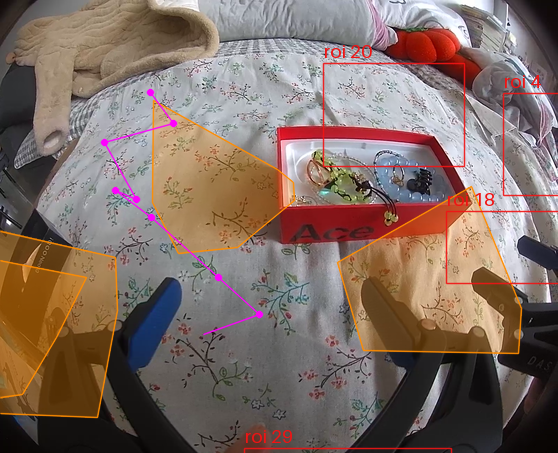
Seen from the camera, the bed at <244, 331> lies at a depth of 15cm.
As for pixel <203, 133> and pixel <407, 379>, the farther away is pixel <203, 133>.
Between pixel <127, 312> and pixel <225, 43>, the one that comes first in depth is pixel <127, 312>.
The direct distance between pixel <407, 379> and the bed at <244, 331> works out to 13cm.
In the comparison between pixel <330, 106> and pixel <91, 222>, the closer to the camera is pixel <91, 222>.
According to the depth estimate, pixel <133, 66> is 37cm from the camera.
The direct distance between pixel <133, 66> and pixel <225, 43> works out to 29cm.
